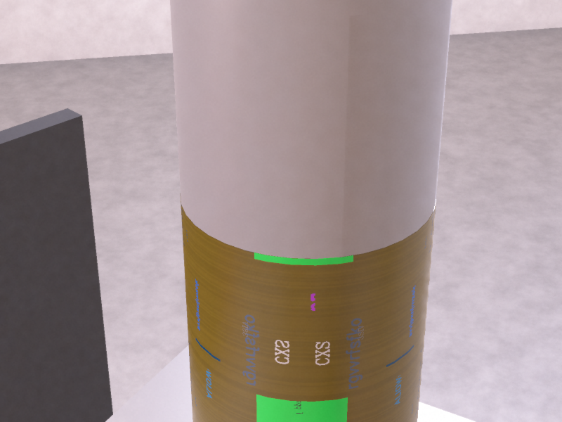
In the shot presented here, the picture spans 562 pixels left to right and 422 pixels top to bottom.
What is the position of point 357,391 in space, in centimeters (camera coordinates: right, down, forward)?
(2.6, 6.1, 34.6)

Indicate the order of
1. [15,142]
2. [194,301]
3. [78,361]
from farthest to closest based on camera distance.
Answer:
1. [78,361]
2. [15,142]
3. [194,301]

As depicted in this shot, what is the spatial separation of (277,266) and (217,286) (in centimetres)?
2.7

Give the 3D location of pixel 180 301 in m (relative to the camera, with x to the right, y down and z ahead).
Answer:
(-0.234, 0.210, 2.378)

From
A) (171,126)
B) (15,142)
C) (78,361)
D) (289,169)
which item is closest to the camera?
(289,169)

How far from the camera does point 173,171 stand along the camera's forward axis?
9.683ft

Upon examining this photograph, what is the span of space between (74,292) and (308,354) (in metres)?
0.570

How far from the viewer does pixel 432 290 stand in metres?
2.416

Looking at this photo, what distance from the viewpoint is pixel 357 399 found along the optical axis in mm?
348

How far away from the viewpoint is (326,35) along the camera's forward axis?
281mm

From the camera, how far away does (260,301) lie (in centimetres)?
32.8

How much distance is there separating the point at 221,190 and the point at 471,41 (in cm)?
371.6

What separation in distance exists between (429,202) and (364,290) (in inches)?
1.44

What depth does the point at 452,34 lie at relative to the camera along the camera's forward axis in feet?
12.999

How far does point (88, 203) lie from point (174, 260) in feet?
5.550

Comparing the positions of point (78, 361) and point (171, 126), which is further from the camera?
point (171, 126)

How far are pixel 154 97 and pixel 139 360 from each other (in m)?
1.430

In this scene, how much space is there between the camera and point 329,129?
0.969 feet

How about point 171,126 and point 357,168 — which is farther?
point 171,126

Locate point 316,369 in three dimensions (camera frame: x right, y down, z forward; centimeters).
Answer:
(1.2, 5.2, 33.8)

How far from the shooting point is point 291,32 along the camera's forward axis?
281 millimetres

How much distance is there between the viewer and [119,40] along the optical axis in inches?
146.91
